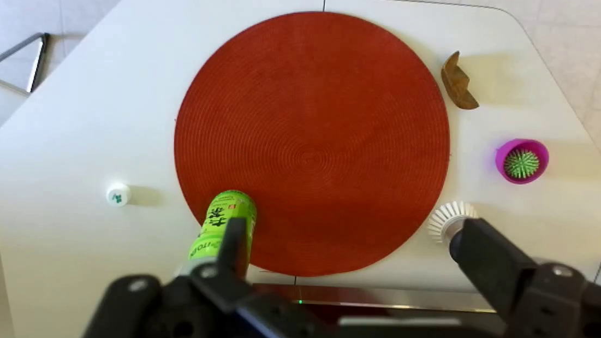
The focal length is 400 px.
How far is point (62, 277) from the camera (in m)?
0.628
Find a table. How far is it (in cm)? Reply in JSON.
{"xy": [66, 264], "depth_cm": 61.9}
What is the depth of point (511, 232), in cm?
59.0
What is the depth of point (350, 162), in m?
0.552
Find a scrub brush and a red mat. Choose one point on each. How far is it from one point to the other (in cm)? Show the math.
Scrub brush: pixel (451, 214), depth ≈ 56.8 cm
Red mat: pixel (311, 99), depth ≈ 52.4 cm
Gap across the image ≈ 25.3 cm
Depth gap = 56.8 − 52.4 = 4.4 cm
Distance = √(gap across the image² + depth gap²) = √(25.3² + 4.4²) = 25.7 cm
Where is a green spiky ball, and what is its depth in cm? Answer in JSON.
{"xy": [522, 163], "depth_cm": 52.6}
